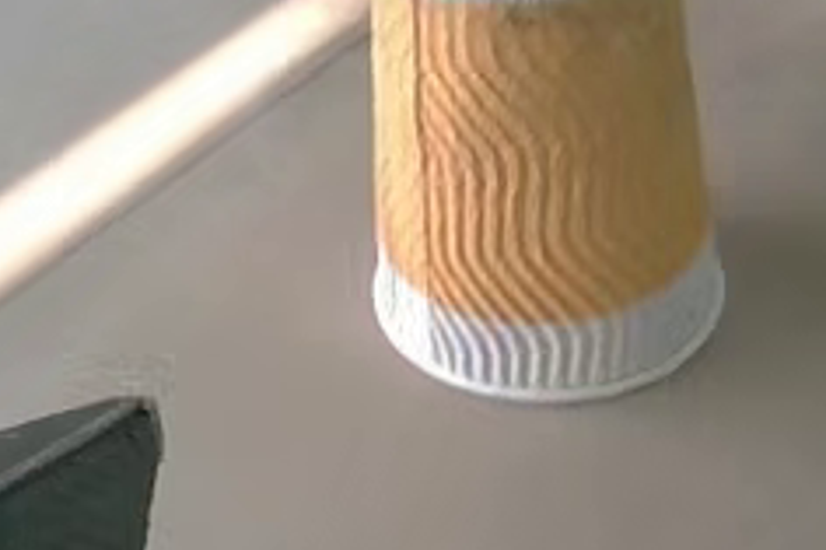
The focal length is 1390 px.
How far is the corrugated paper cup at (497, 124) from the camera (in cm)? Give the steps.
Real size ≈ 6.1 cm
Endpoints: (376, 127), (698, 121)
Apparent size = √((698 - 376)² + (127 - 121)²) = 322 px
Distance = focal length · real size / apparent size = 1390 · 6.1 / 322 = 26.3 cm
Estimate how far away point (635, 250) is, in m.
0.260
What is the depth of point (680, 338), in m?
0.272
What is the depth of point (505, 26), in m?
0.234
